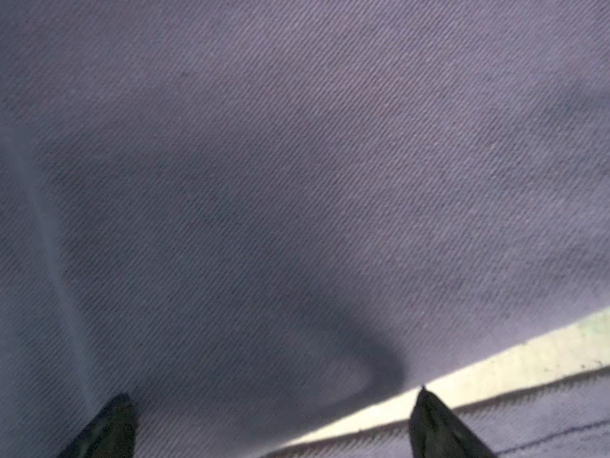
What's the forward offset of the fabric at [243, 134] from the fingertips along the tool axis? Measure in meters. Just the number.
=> 0.042
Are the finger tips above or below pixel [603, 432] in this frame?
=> above
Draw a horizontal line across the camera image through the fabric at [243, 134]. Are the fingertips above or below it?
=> below
